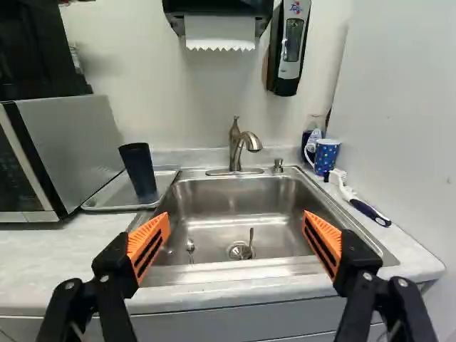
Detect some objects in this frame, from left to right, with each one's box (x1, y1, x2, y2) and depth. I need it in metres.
1. metal tray: [81, 165, 180, 212]; 0.584 m
2. black plastic cup: [118, 142, 157, 203]; 0.525 m
3. stainless steel sink: [133, 167, 398, 286]; 0.731 m
4. metal spoon: [185, 238, 195, 264]; 0.641 m
5. metal faucet: [229, 131, 263, 172]; 0.508 m
6. soap dispenser: [229, 115, 241, 160]; 0.674 m
7. metal spoon: [242, 227, 254, 260]; 0.628 m
8. dish soap bottle: [301, 114, 323, 163]; 0.731 m
9. blue mug: [304, 138, 341, 176]; 0.664 m
10. dish brush: [328, 169, 392, 227]; 0.632 m

